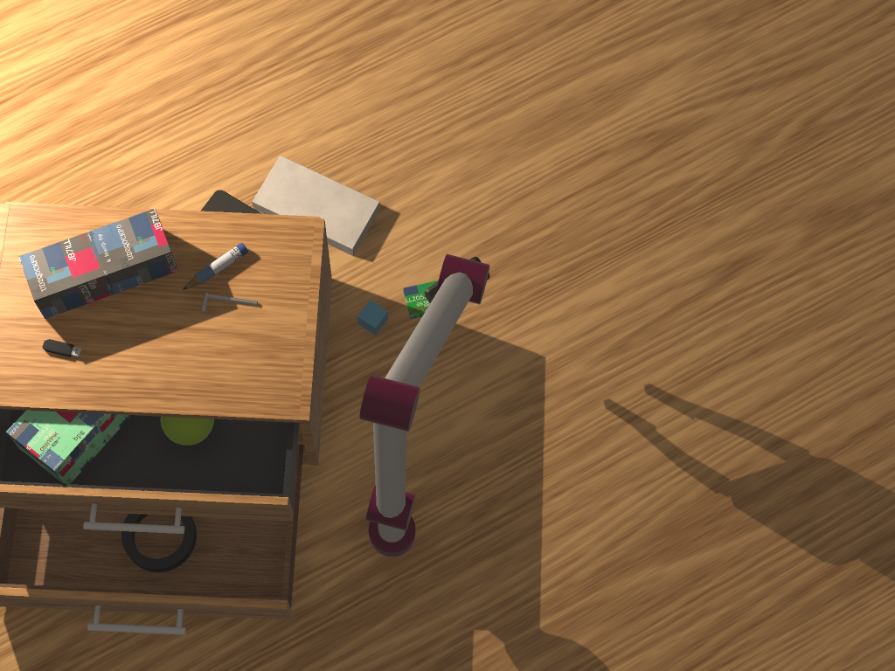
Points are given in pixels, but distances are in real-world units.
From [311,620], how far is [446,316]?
1.992 ft

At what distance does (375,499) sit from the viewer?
2.16m

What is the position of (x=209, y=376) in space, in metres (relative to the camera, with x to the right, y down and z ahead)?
(-0.330, 0.056, 2.175)

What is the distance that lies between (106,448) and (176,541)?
0.18 m

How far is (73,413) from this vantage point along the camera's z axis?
2169mm

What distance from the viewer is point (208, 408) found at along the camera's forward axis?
7.082 ft

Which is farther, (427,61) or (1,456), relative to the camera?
(427,61)

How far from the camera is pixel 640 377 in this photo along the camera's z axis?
242.6cm

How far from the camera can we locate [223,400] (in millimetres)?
2163

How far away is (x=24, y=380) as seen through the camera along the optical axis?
7.109 feet

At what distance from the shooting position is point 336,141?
255.7cm

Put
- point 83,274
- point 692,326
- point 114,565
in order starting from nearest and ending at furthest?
point 83,274 < point 114,565 < point 692,326

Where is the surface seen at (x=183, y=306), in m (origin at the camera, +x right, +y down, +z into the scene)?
(-0.372, -0.041, 2.210)

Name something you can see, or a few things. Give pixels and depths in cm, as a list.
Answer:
- box (98,264): 215.5 cm
- block (372,317): 241.5 cm

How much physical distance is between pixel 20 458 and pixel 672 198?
1.09 metres

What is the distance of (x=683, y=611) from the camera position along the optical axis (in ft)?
7.55

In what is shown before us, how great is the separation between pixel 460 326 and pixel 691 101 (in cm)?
55.5

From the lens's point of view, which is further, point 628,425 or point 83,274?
point 628,425
